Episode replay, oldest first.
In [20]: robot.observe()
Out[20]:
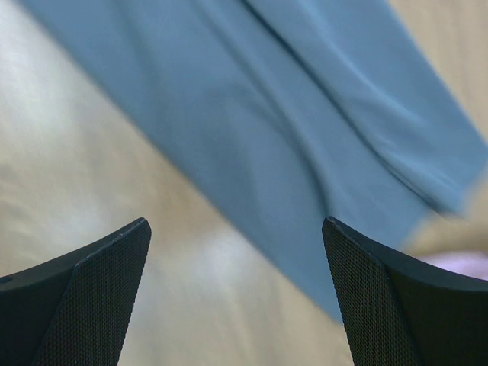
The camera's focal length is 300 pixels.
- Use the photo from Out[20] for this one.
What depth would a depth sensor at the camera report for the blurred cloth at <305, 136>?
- 9.7 inches
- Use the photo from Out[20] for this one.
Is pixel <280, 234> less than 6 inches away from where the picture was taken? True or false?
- false
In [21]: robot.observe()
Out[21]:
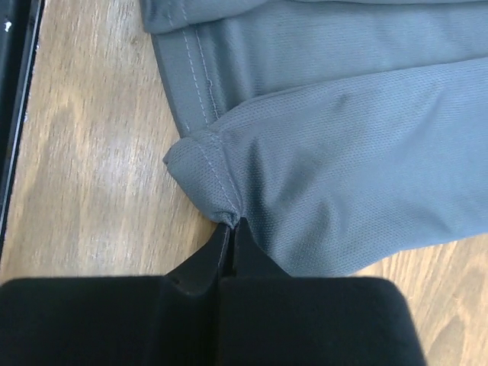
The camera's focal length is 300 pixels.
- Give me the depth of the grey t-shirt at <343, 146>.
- 5.9 inches
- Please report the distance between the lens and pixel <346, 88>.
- 5.7 inches
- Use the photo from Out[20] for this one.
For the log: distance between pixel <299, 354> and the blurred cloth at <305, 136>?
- 7.6 inches
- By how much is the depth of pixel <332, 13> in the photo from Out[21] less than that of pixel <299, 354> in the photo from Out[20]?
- 4.8 inches
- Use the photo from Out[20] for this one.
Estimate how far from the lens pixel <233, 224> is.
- 9.4 inches
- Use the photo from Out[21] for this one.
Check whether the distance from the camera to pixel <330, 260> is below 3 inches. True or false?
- false
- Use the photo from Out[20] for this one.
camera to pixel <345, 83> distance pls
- 9.9 inches
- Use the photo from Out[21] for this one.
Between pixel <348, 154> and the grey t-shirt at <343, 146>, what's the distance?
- 0.2 inches
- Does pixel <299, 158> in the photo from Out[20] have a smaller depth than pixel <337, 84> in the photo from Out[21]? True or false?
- false
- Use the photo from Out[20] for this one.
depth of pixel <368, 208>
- 10.7 inches
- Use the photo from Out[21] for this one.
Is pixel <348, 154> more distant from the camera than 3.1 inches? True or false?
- true
